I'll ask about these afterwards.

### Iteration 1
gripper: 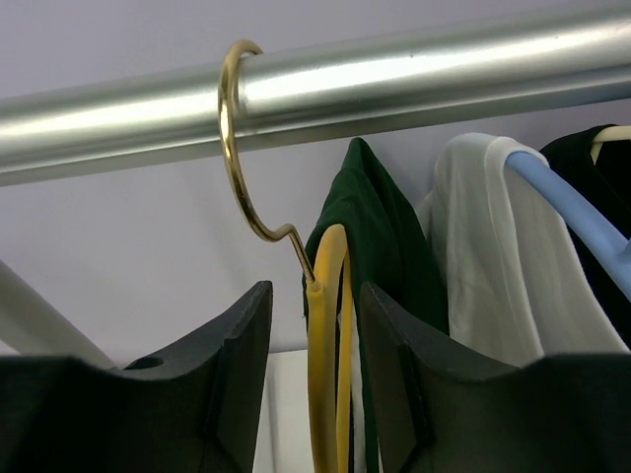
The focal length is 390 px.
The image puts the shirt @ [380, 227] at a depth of 10.4 inches.
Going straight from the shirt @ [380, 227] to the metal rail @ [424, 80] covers 7.4 inches.

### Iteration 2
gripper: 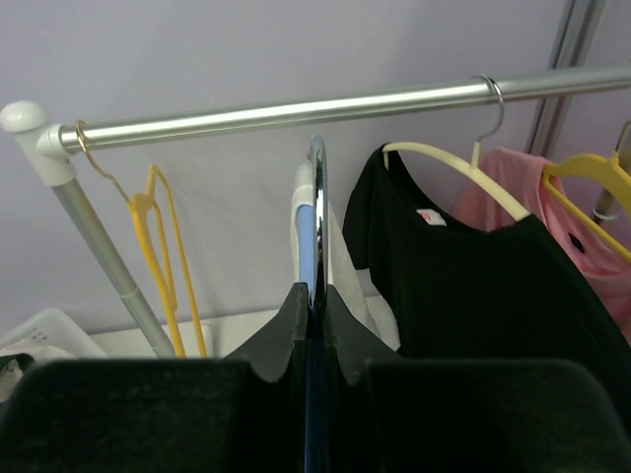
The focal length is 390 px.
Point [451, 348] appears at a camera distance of 17.2 inches.
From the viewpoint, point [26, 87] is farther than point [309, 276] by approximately 12.2 inches.
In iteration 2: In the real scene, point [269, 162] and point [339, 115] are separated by 11.6 inches, point to point.
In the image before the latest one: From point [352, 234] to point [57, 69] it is 10.4 inches.
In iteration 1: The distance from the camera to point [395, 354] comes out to 3.3 inches.
